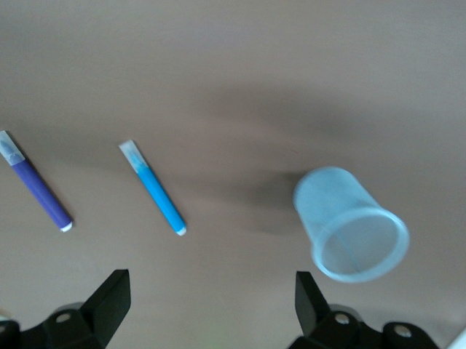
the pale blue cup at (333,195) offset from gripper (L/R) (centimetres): 11 right
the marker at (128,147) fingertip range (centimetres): 19
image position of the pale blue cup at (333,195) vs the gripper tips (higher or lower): higher
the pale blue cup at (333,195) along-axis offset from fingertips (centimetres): 13
